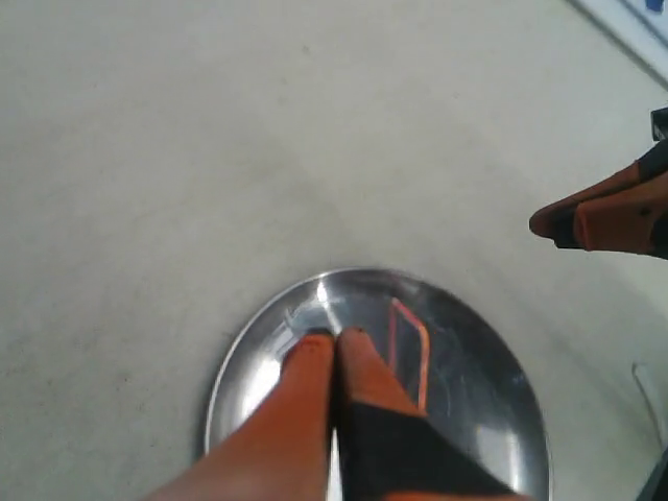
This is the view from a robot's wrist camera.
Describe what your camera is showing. A round, shiny metal dish sits on a pale surface, with orange-and-black gripper fingers in front of it and another orange-and-black object at the right edge.
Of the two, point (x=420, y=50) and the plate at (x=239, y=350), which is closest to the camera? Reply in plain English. The plate at (x=239, y=350) is closer to the camera.
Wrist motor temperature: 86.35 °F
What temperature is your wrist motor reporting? My wrist motor is reporting 86.35 °F.
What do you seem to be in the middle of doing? Reaching toward something with the gripper, perhaps to pick up or place an item.
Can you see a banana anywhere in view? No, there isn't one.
